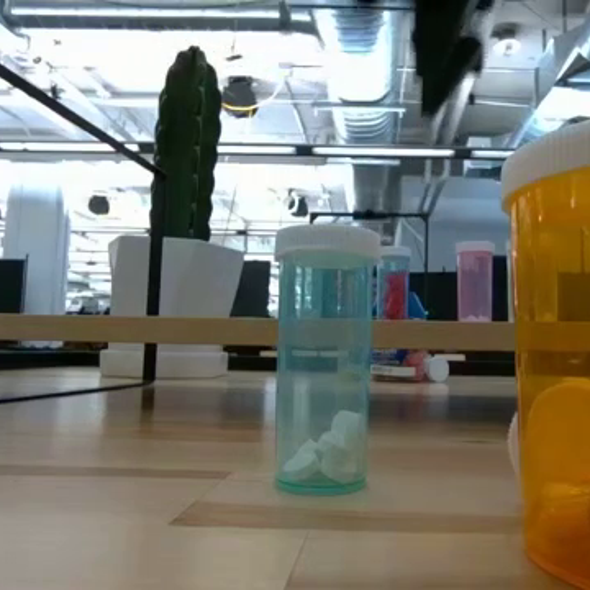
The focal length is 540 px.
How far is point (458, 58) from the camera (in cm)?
41.4
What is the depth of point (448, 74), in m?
0.410
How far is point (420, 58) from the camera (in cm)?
35.7
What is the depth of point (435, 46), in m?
0.354
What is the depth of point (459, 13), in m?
0.348
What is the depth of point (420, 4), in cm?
35.2
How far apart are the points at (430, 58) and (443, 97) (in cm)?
5.3
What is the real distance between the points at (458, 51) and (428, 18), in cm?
7.0
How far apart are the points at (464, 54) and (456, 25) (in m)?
0.067
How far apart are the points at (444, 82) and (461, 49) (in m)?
0.032
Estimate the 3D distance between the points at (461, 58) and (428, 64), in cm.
7.2
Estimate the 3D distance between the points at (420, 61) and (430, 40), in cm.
1.5
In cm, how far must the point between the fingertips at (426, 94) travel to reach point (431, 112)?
2.3
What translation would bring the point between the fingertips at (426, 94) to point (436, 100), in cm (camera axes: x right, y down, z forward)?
1.0, -0.3, 2.2
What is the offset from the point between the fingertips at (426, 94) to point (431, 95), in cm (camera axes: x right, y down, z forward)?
0.6, -0.8, 2.4
